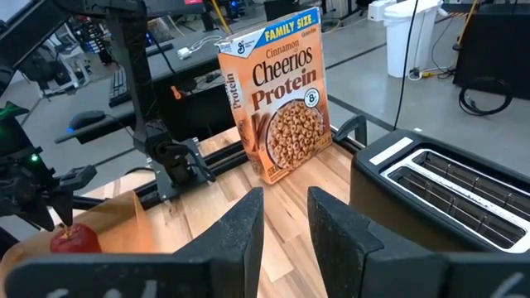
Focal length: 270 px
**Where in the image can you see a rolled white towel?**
I can't tell, because I don't see any rolled white towel.

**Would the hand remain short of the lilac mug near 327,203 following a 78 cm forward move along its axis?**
I can't answer that: there isn't a lilac mug in the photo.

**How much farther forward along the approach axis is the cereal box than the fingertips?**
approx. 42.8 cm

